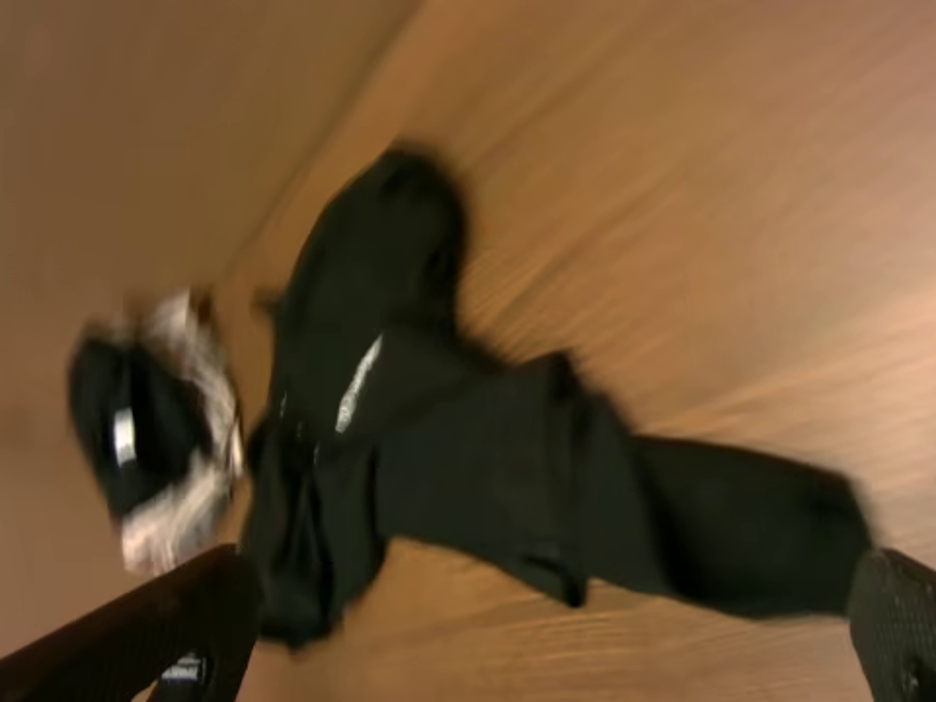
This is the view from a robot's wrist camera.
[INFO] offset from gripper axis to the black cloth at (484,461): left: 0.047m, down: 0.166m
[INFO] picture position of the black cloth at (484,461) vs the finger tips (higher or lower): higher
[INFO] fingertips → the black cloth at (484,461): 0.322m
